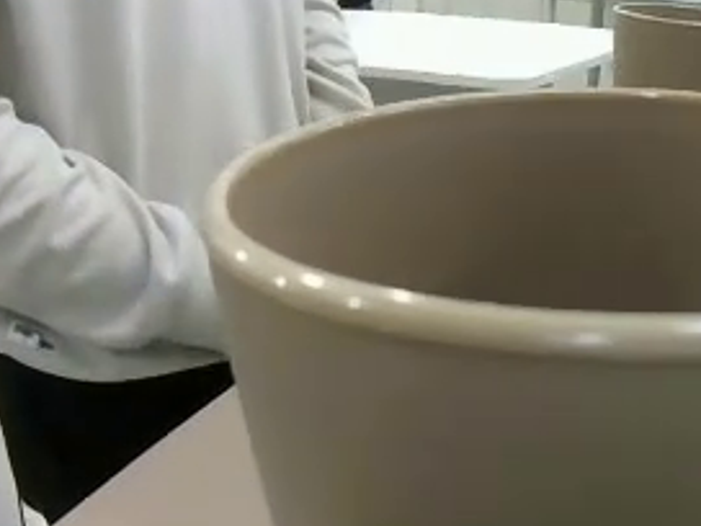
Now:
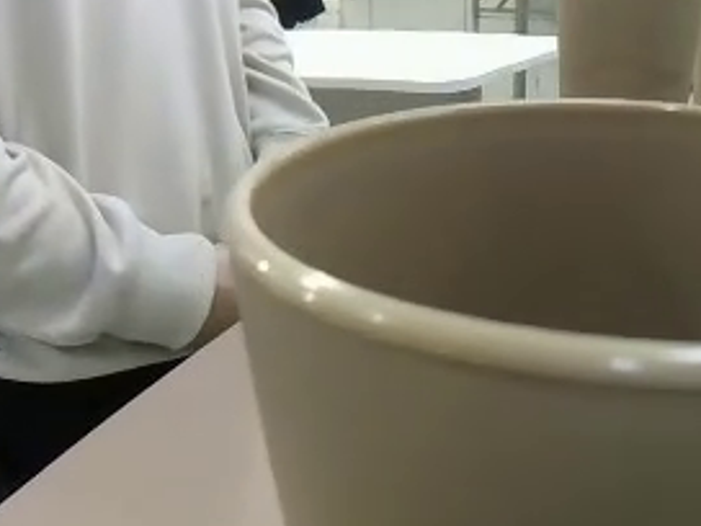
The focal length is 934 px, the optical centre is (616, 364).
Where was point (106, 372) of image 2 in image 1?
[160, 373]
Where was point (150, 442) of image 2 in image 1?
[194, 469]
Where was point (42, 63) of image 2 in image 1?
[103, 72]
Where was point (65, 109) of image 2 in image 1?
[125, 118]
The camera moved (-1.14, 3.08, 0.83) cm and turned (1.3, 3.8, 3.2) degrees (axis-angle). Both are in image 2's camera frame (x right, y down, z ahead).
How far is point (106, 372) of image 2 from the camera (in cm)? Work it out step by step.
In image 1: (160, 373)
Lens distortion: too large to triangulate
Depth ≈ 51.8 cm
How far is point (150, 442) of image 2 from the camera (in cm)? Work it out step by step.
In image 1: (194, 469)
Lens distortion: too large to triangulate
Depth ≈ 33.2 cm
